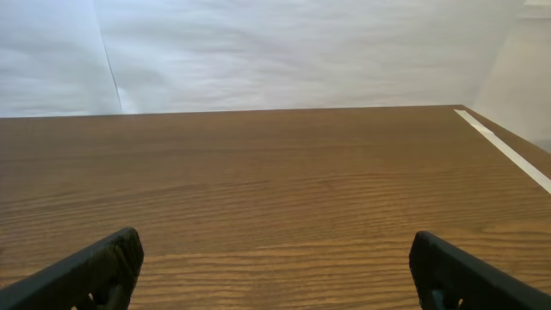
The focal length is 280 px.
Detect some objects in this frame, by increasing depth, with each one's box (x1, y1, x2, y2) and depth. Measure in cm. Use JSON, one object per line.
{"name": "white tape strip", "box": [455, 110, 551, 194], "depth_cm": 45.1}
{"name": "white plastic sheet", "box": [0, 0, 121, 117], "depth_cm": 53.4}
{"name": "white plastic sheet", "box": [96, 0, 523, 113], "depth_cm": 55.4}

